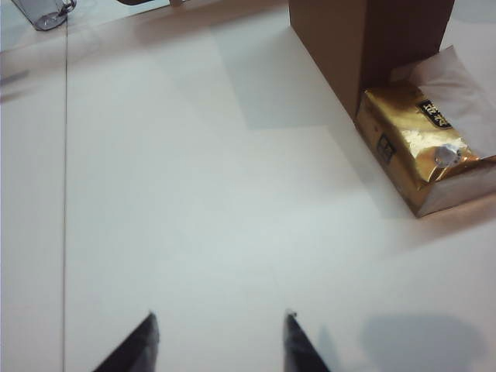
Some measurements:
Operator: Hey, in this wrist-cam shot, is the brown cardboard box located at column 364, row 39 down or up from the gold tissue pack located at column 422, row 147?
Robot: Up.
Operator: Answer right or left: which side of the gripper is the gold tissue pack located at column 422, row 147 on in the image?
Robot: Right.
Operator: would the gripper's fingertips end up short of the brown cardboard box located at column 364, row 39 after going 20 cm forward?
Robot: Yes.
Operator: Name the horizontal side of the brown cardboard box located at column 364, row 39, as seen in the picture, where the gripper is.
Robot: Left.
